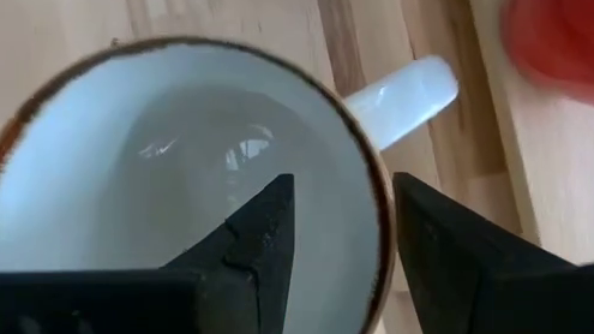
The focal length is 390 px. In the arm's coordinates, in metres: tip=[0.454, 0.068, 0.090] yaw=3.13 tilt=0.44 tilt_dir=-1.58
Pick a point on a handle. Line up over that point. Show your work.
Handle: pixel (405, 99)
Where the gripper would land: (347, 190)
Error right in the picture: about 0.015 m
Error up in the picture: about 0.024 m
Picture right, in the arm's axes = (cos(yaw), sin(yaw)) = (cos(3.13), sin(3.13)) = (-1.000, 0.012)
Picture up, in the arm's axes = (-sin(yaw), cos(yaw)) = (-0.012, -1.000)
Move = error right * picture right + error up * picture up = 0.015 * (-1.000, 0.012) + 0.024 * (-0.012, -1.000) = (-0.015, -0.024) m
Target = tip + move = (0.454, 0.068) + (-0.015, -0.024) = (0.439, 0.044) m
Length of the move = sqrt((-0.015)^2 + (-0.024)^2) = 0.028 m
Lined up to begin with (within 0.02 m)? 0.028 >= 0.02, so no
